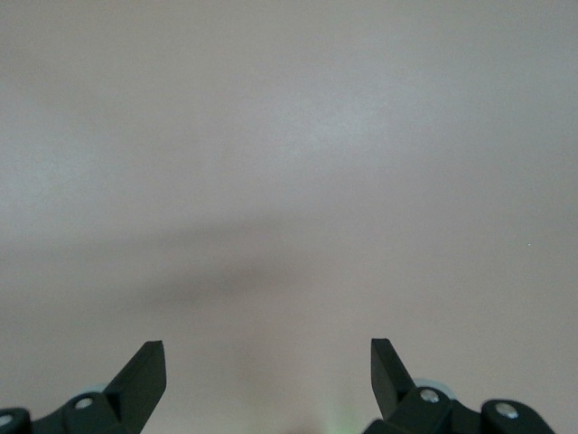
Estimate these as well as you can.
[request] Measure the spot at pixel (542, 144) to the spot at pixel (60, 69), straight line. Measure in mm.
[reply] approx 847 millimeters
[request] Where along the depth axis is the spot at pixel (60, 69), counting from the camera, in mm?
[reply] Roughly 593 millimeters from the viewpoint.
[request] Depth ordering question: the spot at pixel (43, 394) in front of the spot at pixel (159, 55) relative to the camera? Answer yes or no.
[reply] no
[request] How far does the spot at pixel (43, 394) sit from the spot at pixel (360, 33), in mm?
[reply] That's roughly 901 millimeters.
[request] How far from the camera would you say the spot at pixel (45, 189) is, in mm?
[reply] 624 millimeters, roughly.
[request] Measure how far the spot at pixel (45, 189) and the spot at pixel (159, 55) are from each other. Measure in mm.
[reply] roughly 315 millimeters
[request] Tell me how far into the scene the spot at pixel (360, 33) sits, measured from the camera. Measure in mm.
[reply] 583 millimeters from the camera.
